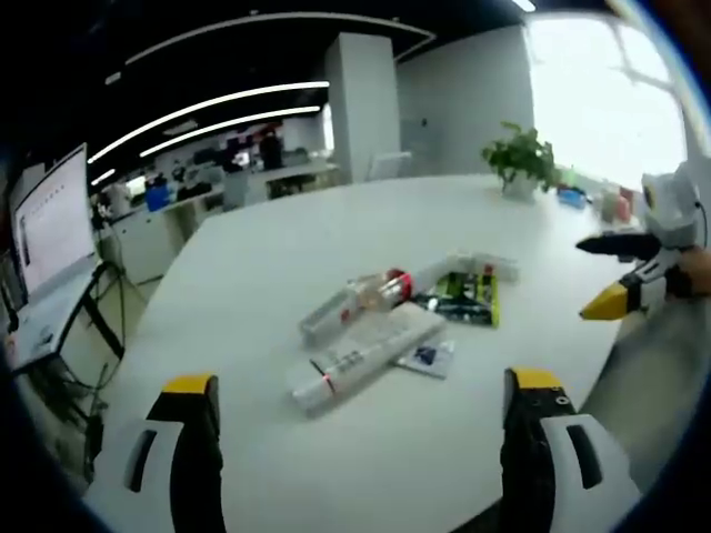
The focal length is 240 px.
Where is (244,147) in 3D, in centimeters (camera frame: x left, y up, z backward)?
(225.4, 231.3, -378.7)

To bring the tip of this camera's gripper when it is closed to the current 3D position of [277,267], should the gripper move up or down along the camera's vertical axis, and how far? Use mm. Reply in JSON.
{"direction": "up", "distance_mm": 49}

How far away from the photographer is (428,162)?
322.4cm

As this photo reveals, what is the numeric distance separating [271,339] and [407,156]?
4.745 ft

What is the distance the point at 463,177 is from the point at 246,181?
169.8cm

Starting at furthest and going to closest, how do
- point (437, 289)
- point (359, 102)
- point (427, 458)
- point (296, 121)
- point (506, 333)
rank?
point (296, 121) → point (359, 102) → point (437, 289) → point (506, 333) → point (427, 458)

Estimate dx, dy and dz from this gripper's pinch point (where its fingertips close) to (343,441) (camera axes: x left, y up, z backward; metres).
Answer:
(0.012, -0.098, -0.035)

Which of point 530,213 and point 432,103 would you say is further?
point 432,103

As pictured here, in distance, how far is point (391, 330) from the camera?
0.25m

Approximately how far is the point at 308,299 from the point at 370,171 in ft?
3.42

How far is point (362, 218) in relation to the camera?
66.8cm

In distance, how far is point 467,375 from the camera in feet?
0.67

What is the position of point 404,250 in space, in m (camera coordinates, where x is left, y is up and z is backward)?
(-0.086, 0.031, -0.461)

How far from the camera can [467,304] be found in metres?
0.29

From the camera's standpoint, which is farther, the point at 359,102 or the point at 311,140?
the point at 311,140

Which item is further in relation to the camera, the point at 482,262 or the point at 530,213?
the point at 530,213

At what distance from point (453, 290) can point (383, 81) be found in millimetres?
3225

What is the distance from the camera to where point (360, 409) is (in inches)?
7.42

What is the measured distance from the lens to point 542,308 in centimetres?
27.0

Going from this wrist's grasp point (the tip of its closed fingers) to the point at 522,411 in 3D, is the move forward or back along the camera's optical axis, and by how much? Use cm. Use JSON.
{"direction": "back", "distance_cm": 6.6}

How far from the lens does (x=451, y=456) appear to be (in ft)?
0.44

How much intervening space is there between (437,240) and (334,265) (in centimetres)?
22.9

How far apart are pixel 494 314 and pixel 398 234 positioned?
31.0 centimetres

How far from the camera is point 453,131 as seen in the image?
8.526 feet

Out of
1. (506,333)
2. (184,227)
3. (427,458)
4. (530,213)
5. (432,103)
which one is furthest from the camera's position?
(432,103)

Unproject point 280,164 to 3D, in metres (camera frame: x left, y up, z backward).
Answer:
(1.246, 1.567, -3.286)

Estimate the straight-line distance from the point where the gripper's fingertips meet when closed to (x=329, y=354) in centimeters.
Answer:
10.1
